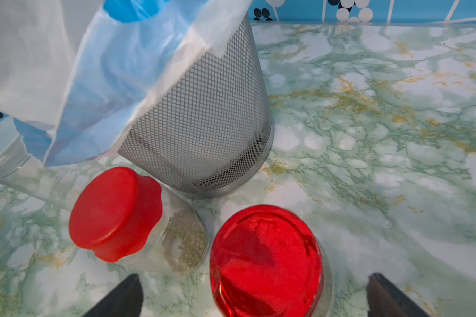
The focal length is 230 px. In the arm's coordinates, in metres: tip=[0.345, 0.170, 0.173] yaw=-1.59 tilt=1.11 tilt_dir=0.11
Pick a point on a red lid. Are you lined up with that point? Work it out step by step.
Red lid: at (266, 278)
Spot straight below the gripper: (266, 297)
Gap right in the image ≈ 0.001 m
Gap up in the image ≈ 0.008 m
Image right, in the arm's axes = (cos(yaw), sin(yaw)) = (cos(-1.59), sin(-1.59)) = (-0.019, -1.000)
Image up, in the arm's axes = (-sin(yaw), cos(yaw)) = (1.000, -0.019)
Move = gap right × image right + gap up × image up = 0.001 × (-0.019, -1.000) + 0.008 × (1.000, -0.019) = (0.008, -0.001) m
New position = tip + move = (0.345, 0.170) + (0.008, -0.001) = (0.353, 0.169) m
Distance to move = √(0.008² + (-0.001)²) = 0.008 m
Lined up (within 0.02 m)? 0.008 < 0.02, so yes
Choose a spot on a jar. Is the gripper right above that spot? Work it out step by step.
Jar: at (142, 229)
Spot straight below the gripper: (266, 297)
Gap right in the image ≈ -0.103 m
Gap up in the image ≈ 0.048 m
Image right, in the arm's axes = (cos(yaw), sin(yaw)) = (cos(-1.59), sin(-1.59)) = (-0.019, -1.000)
Image up, in the arm's axes = (-sin(yaw), cos(yaw)) = (1.000, -0.019)
Move = gap right × image right + gap up × image up = -0.103 × (-0.019, -1.000) + 0.048 × (1.000, -0.019) = (0.050, 0.102) m
New position = tip + move = (0.345, 0.170) + (0.050, 0.102) = (0.395, 0.272) m
Distance to move = √(0.050² + 0.102²) = 0.114 m
Lined up (within 0.02 m)? 0.114 ≥ 0.02, so no
